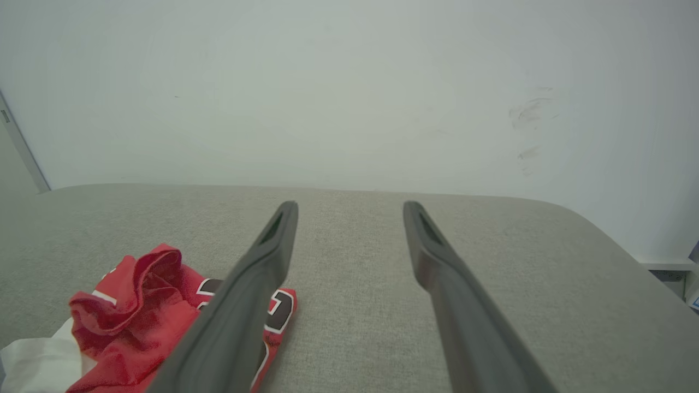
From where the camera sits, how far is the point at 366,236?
0.350 meters

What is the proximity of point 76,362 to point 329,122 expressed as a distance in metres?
0.573

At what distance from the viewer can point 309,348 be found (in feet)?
0.713

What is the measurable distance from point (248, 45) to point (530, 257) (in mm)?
679

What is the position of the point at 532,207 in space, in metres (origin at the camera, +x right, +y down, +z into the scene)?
(0.307, 0.023, 0.438)

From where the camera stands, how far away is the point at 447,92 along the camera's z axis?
23.10 inches

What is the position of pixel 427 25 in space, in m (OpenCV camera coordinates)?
(0.164, -0.346, 0.542)

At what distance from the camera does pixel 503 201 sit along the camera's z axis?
458 mm

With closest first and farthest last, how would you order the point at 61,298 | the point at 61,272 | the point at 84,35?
the point at 61,298, the point at 61,272, the point at 84,35

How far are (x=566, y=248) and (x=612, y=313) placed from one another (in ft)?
0.335

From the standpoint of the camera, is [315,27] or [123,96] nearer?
[315,27]

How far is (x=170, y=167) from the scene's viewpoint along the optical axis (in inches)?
30.02

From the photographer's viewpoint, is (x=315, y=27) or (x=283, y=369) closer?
(x=283, y=369)

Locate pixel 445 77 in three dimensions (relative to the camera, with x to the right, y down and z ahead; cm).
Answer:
(21.2, -25.2, 57.5)

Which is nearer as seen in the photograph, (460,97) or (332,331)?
(332,331)

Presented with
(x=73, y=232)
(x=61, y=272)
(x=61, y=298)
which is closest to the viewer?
(x=61, y=298)

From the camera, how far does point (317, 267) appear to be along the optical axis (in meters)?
0.298

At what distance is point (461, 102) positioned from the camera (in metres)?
0.591

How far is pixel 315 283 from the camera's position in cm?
27.7

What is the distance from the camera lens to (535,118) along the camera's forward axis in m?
0.578

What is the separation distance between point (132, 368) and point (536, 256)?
405 millimetres

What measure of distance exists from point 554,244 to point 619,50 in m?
0.480

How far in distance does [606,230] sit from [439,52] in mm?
623
